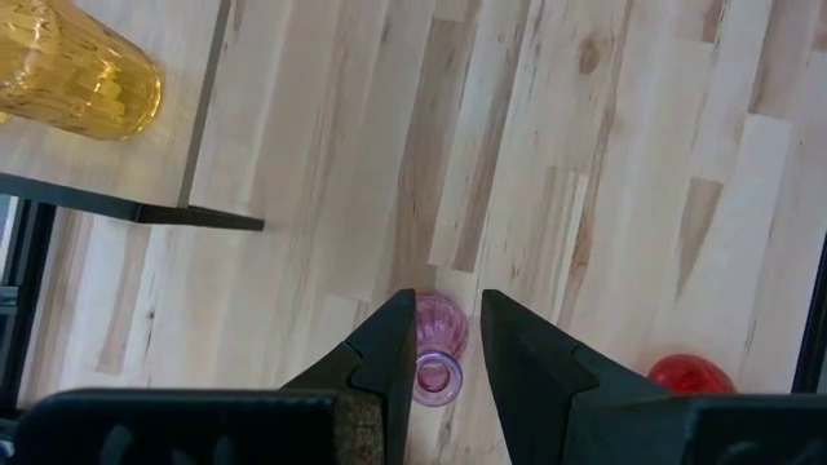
The lateral shift required before the jaws line up with the yellow vase at (79, 76) is 170 mm to the left.
Per the wrist feed, pointing the jaws at the pink vase at (441, 317) needs a move down.
The fingertips would draw even with the pink vase at (441, 317) after a forward move of 247 mm.
The approach depth from the fingertips to the yellow vase at (79, 76) is about 113 mm.
